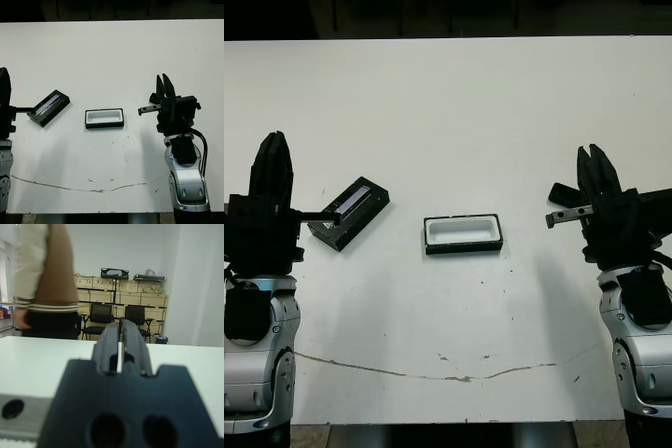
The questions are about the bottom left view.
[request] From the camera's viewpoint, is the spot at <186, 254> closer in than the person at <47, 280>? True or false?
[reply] False
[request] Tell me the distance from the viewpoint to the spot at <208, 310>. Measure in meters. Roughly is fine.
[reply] 2.32 meters
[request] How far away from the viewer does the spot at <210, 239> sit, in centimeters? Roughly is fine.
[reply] 211 centimeters
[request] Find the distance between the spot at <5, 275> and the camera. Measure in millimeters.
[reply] 4231 millimeters
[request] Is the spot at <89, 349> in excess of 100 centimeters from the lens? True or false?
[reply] False
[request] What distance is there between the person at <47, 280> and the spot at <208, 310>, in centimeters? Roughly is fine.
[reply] 256 centimeters
